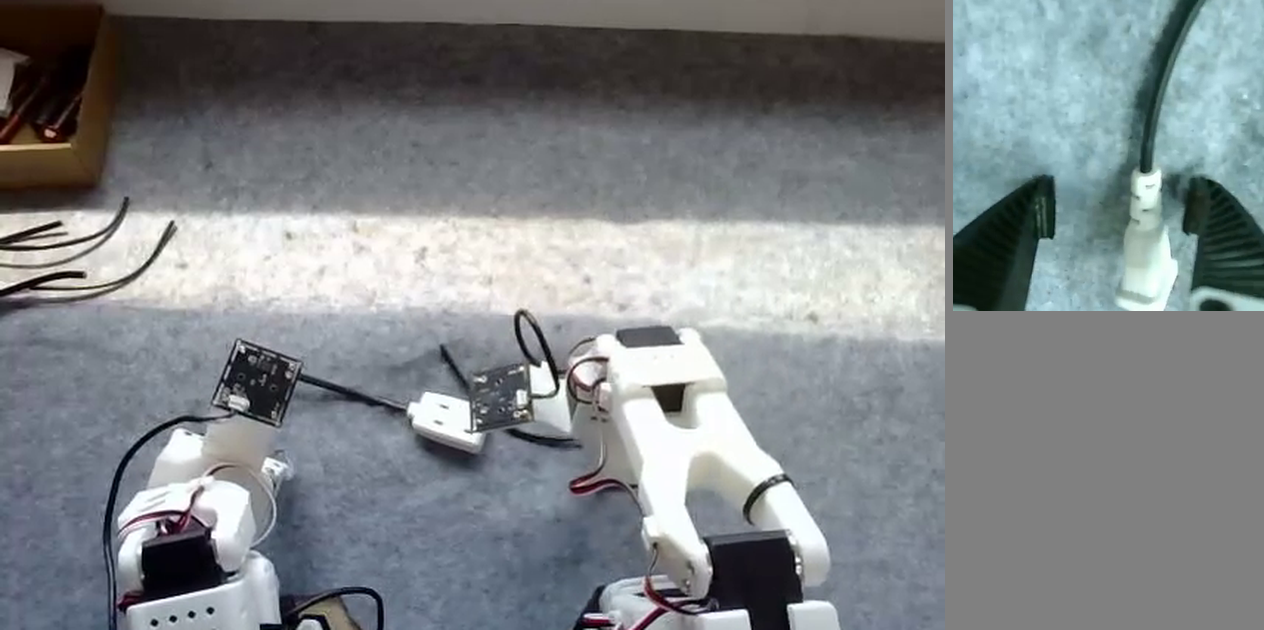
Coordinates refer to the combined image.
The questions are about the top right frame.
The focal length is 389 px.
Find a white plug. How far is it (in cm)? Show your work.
Position in the image: (1147, 269)
Edge pixels: (1123, 240), (1170, 246)
Size in pixels = sqrt((1170 - 1123)^2 + (246 - 240)^2) = 47 px
Actual size: about 1.4 cm
Depth = focal length * actual size / size in pixels = 389 * 1.4 / 47 = 11.6 cm
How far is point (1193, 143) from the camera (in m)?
0.11
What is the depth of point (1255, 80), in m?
0.10
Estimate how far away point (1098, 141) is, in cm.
11.4
